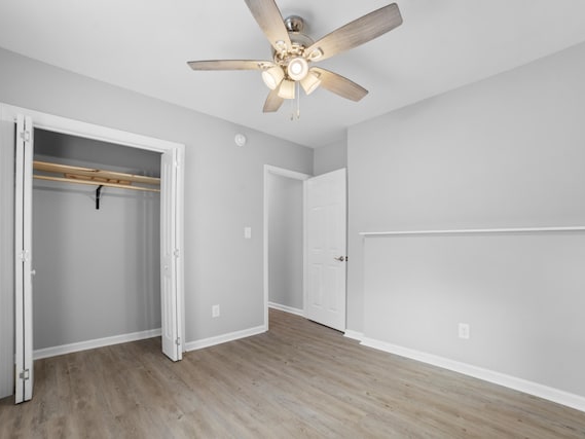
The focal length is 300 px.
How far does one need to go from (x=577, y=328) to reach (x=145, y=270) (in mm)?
4077

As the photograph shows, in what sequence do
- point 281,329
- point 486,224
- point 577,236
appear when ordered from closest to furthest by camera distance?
point 577,236 < point 486,224 < point 281,329

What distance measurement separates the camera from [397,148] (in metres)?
3.34

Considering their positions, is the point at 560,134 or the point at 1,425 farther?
the point at 560,134

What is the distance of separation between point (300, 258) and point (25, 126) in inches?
141

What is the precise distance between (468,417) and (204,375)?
1997 mm

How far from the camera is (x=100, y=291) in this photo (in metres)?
3.32

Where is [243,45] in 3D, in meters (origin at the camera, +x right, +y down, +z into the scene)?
(-0.36, -1.27, 2.22)

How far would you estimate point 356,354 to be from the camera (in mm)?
3146

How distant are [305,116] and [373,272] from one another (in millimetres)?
1937

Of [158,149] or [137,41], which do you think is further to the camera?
[158,149]

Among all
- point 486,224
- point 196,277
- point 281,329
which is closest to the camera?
point 486,224

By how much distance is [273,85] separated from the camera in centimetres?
205

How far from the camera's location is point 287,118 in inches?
140

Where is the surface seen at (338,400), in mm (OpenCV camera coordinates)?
(335, 1319, 2226)

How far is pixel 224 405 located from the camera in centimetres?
214

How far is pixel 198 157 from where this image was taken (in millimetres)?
3322

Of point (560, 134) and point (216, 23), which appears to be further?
point (560, 134)

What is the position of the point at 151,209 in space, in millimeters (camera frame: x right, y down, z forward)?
(-1750, -128, 3717)

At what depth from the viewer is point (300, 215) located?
486 cm

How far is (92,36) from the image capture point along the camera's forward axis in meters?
2.10

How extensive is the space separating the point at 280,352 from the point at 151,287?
177cm

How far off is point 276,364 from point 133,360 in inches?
54.7
